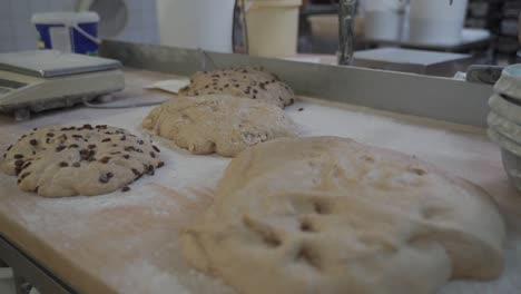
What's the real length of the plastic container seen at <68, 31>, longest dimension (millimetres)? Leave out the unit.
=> 208
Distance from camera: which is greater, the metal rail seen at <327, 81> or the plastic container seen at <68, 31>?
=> plastic container
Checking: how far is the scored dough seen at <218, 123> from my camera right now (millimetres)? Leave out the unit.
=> 1653
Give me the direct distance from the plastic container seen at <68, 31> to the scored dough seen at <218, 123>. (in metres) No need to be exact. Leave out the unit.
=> 0.91
